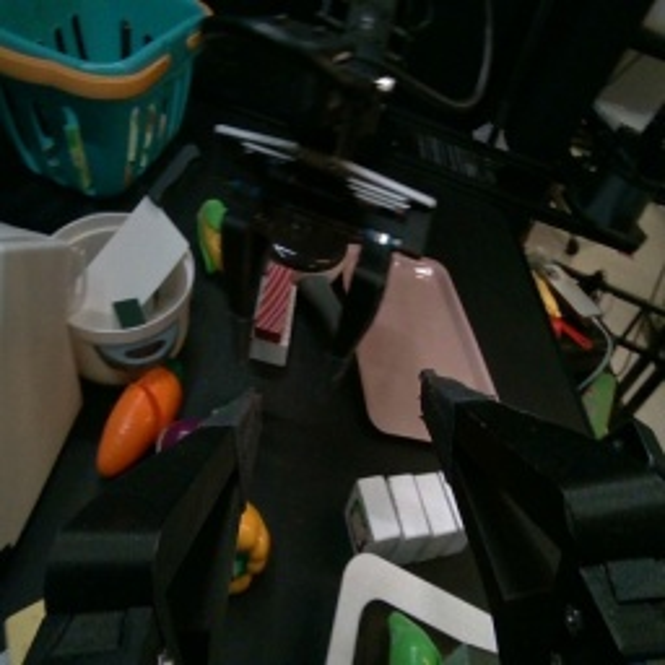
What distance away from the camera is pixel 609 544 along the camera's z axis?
7.1cm

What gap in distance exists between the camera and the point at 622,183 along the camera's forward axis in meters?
0.769

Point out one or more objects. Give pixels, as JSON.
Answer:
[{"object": "white bowl", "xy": [131, 287]}]

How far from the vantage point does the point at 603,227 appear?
791mm

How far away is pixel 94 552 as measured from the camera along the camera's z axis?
6.9 centimetres

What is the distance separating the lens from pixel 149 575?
68 millimetres

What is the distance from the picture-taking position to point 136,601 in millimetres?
68

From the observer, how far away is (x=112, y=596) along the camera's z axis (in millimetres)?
68

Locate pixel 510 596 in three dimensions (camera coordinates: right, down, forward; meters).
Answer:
(0.044, 0.049, 0.100)

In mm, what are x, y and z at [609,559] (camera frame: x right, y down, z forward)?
(49, 30, 71)

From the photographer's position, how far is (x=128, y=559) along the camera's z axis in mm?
69
